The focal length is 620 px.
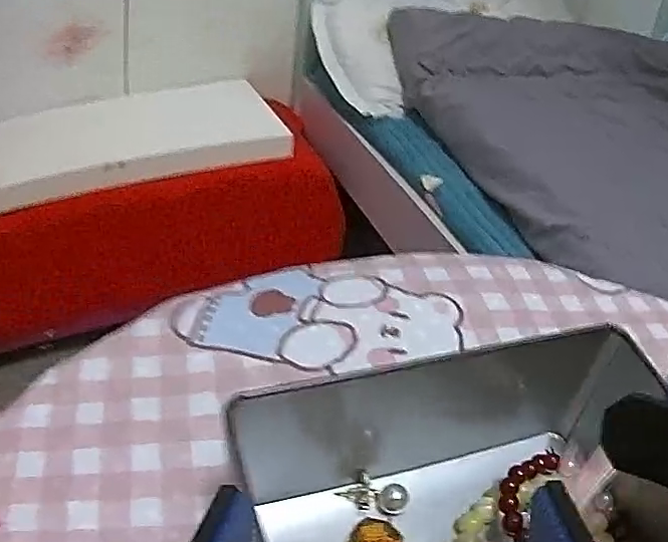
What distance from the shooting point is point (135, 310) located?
1138mm

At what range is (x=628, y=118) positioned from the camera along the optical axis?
3.484 feet

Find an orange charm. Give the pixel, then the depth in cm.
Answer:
[372, 541], 19.9 cm

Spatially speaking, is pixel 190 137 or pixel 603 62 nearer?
pixel 190 137

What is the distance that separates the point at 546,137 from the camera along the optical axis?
3.147ft

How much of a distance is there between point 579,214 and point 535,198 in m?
0.07

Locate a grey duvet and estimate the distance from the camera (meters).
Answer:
[638,153], 0.964 meters

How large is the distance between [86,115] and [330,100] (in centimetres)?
49.1

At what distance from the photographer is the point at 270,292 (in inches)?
11.85

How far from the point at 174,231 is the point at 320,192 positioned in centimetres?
28.1

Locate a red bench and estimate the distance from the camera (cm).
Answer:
[146, 233], 105.5 cm

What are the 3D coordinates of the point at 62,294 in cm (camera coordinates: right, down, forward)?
(-48.8, 3.2, 104.6)

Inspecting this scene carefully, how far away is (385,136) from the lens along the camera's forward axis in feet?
3.57

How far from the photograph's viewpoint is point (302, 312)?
0.29m

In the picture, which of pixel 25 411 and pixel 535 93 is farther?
pixel 535 93

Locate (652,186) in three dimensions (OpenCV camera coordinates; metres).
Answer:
(0.496, -0.145, 0.887)

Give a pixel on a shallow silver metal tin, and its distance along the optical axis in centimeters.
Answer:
(437, 414), 20.7 centimeters

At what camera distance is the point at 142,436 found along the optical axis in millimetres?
233

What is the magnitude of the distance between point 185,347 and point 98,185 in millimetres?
840

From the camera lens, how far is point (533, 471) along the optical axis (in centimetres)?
22.2

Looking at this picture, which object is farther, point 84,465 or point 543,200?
point 543,200
